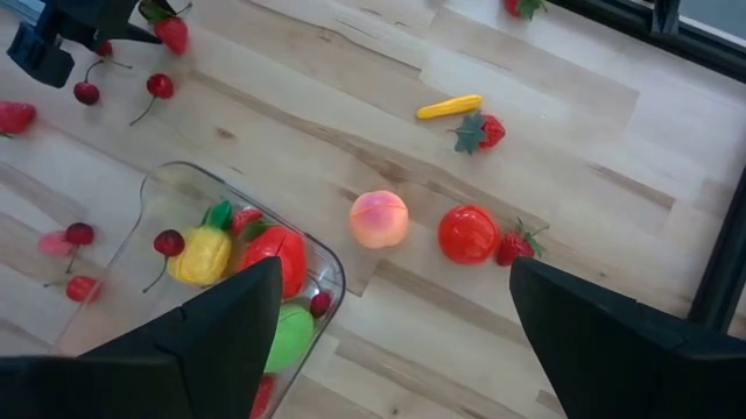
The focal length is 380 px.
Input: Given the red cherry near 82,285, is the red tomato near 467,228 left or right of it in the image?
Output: right
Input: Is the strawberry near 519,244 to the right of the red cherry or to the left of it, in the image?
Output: right
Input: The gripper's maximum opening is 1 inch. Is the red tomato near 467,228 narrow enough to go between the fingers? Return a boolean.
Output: False
